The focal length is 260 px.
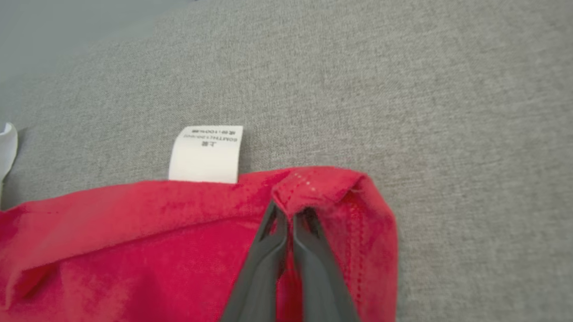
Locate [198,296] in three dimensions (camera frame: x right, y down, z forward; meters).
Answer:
(-0.034, 0.053, 0.096)

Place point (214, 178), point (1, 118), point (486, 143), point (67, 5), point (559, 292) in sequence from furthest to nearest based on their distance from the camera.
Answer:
point (67, 5) > point (1, 118) > point (214, 178) > point (486, 143) > point (559, 292)

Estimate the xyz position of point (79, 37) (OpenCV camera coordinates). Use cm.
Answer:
(-44.7, -26.6, 55.3)

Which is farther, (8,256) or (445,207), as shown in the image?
(8,256)

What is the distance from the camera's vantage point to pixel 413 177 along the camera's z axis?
3.67 inches

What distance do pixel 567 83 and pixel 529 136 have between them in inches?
1.06

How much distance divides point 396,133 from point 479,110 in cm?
3.0

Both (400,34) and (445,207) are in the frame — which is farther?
(400,34)

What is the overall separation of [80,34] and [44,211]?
0.59 metres

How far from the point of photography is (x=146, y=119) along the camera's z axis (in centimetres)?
14.4

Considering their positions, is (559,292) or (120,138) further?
(120,138)

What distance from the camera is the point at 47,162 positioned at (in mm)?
154

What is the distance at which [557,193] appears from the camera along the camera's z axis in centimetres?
7.9

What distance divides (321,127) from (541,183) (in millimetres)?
78

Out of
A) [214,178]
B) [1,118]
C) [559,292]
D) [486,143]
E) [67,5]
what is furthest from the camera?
[67,5]

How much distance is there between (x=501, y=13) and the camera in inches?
4.33

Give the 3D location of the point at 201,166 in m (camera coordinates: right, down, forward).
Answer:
(-0.038, 0.003, 0.113)

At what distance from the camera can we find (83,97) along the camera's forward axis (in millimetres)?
173

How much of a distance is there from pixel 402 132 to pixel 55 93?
238 mm

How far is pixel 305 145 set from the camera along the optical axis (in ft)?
0.36

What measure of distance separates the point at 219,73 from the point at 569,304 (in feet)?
0.55

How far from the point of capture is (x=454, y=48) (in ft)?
0.36

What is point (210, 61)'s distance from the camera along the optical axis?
0.15 m
